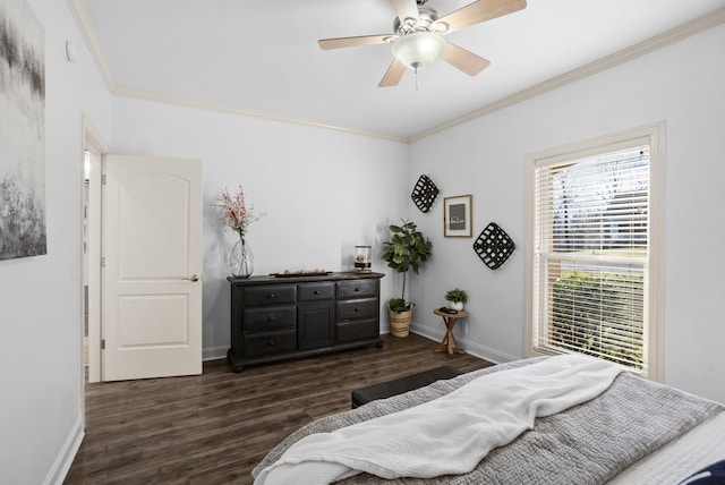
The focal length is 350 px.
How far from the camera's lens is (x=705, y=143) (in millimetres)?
2305

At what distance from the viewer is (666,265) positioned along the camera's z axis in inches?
97.3

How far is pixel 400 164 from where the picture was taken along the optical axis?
16.5 ft

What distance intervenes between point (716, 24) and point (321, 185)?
3.60 meters

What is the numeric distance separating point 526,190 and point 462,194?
84 centimetres

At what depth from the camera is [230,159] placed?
389 cm

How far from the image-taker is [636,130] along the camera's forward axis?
8.65 feet

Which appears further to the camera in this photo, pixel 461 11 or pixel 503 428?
pixel 461 11

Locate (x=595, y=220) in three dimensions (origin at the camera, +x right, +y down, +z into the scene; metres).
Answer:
(1.95, -0.19, 2.95)

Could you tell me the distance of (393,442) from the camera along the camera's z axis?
1.13 m

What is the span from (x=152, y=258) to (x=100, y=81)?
155cm

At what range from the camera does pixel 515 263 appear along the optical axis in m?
3.54

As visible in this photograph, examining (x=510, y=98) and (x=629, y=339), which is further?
(x=510, y=98)

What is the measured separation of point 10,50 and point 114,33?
146 centimetres

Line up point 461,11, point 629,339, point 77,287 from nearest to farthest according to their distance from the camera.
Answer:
point 461,11 → point 77,287 → point 629,339

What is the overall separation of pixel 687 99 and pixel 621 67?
550 millimetres

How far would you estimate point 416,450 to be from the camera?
1.11 m

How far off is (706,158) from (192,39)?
3608 millimetres

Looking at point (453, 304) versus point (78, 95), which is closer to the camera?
point (78, 95)

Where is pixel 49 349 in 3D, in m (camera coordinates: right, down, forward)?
(-1.58, 0.54, 1.78)

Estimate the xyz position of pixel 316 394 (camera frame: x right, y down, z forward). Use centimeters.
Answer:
(-38, 127, 293)

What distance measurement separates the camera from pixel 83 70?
2395 mm

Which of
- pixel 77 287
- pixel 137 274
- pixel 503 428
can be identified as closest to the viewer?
pixel 503 428
